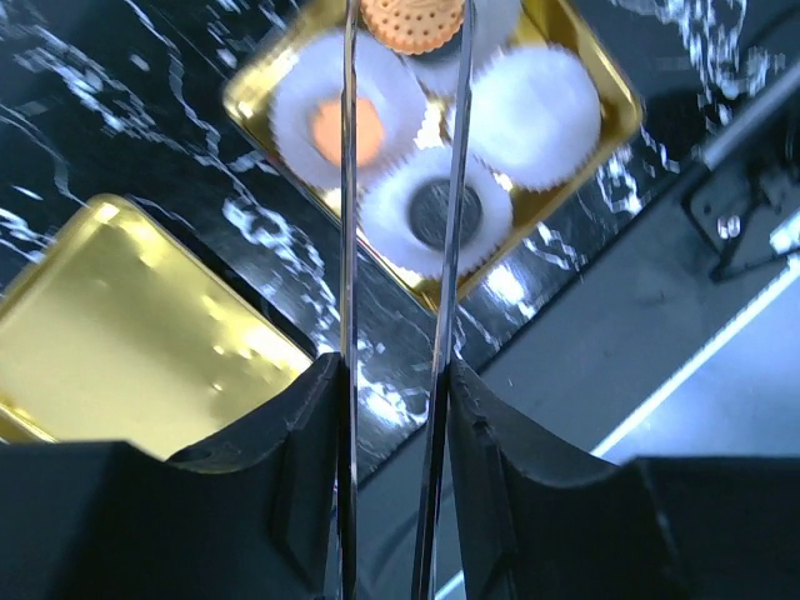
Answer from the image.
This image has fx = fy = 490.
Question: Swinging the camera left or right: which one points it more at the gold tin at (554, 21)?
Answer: Right.

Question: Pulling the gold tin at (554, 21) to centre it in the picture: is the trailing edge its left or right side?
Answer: Right.

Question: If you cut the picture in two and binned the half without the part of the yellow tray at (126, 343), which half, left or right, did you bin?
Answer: Right.

